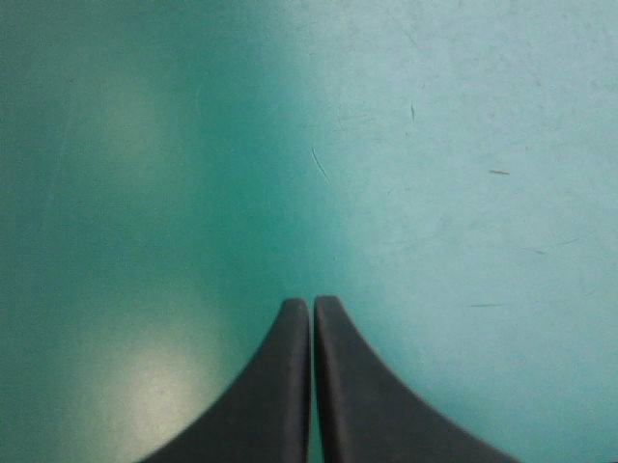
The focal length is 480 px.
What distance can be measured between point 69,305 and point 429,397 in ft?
0.545

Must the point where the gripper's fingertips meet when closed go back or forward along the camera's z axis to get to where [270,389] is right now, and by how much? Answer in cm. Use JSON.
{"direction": "back", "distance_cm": 4.3}

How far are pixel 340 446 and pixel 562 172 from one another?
0.631 feet

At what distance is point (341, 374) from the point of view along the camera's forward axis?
0.081 m

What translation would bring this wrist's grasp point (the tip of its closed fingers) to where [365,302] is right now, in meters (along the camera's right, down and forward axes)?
(0.025, 0.010, 0.089)

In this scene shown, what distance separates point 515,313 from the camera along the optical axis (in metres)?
0.201

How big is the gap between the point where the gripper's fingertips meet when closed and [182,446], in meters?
0.060

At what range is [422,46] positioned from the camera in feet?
0.776

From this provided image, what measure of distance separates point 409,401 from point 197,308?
158mm

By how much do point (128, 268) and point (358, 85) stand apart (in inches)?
5.56

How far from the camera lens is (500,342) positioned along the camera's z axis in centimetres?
19.8

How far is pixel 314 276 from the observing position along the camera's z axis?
214 millimetres

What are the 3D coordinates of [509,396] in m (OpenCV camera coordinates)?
(0.082, 0.076, 0.193)

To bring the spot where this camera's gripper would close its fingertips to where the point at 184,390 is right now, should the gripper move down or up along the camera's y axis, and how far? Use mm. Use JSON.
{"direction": "down", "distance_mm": 48}

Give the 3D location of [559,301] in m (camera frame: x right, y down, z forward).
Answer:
(0.105, 0.039, 0.200)

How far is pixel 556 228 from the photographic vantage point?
0.207m

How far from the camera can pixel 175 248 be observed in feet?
0.738

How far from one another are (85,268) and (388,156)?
0.153 metres

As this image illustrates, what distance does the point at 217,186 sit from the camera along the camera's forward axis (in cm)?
23.0

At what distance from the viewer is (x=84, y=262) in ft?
0.750

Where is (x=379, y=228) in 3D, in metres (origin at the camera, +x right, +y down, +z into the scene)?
(0.034, 0.009, 0.216)

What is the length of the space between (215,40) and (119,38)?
0.053 metres
